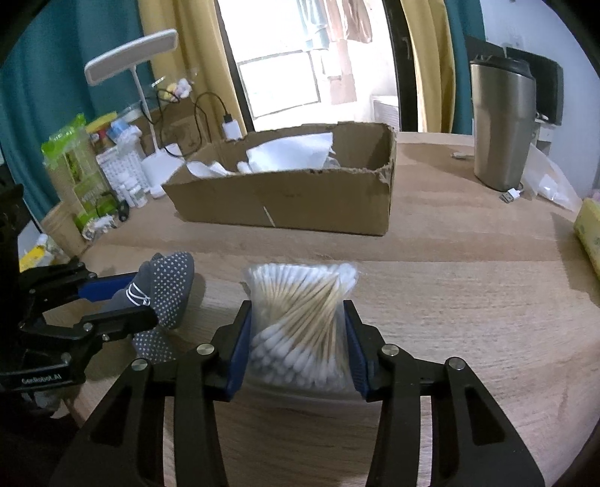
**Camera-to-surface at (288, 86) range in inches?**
75.8

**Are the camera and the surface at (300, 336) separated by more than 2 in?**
Yes

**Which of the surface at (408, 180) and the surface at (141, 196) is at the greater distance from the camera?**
surface at (141, 196)

